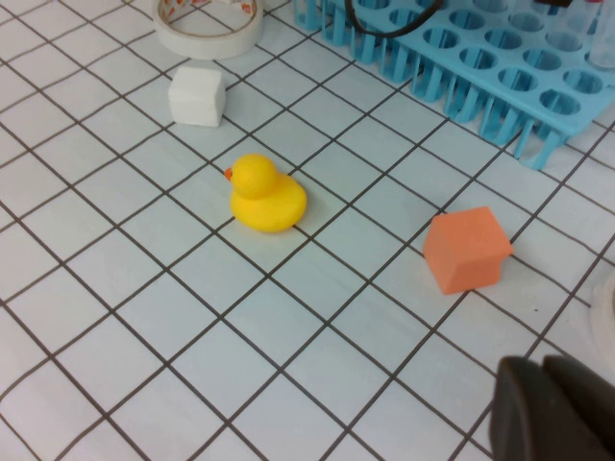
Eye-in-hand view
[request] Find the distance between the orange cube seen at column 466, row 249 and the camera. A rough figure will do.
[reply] It's 33 centimetres away.
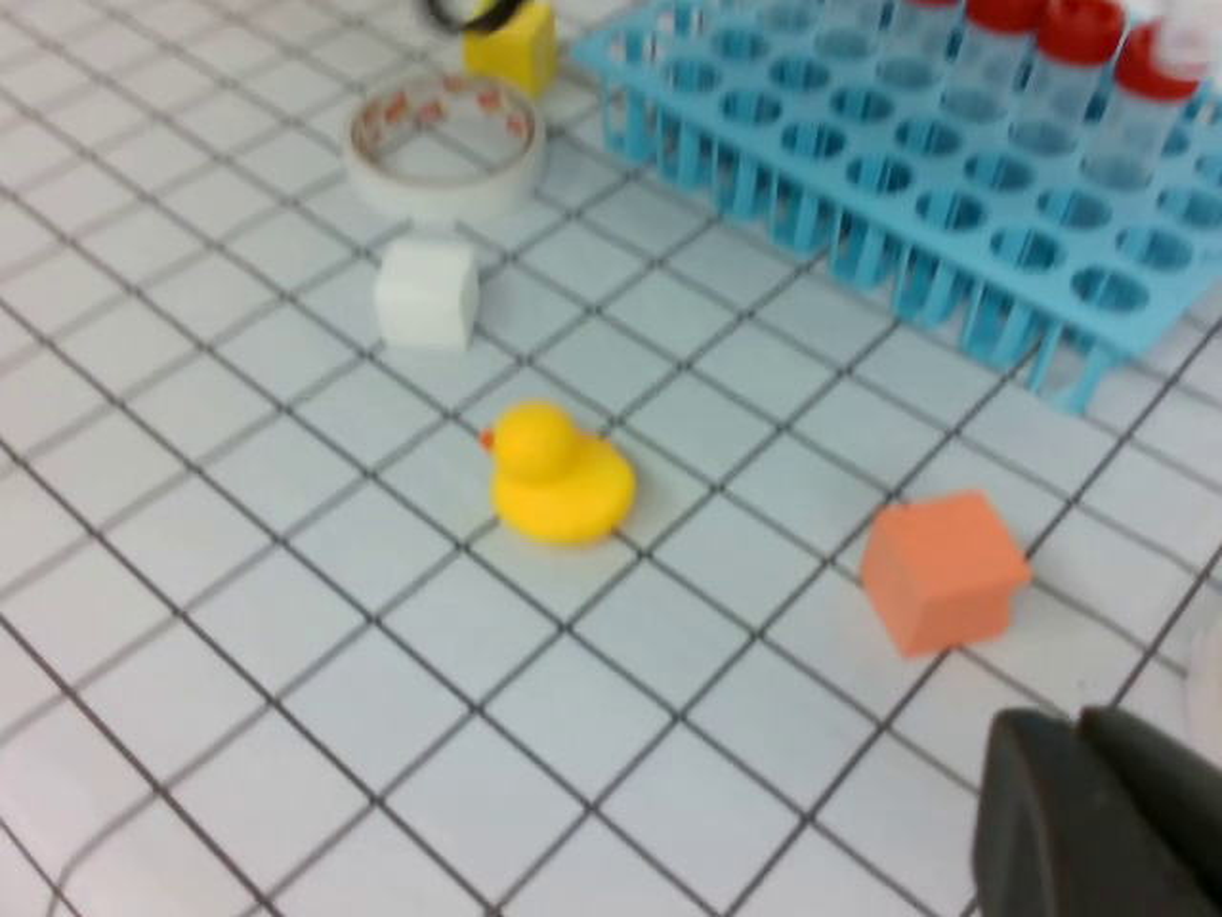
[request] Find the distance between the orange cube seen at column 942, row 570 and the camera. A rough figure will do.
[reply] It's 35 centimetres away.
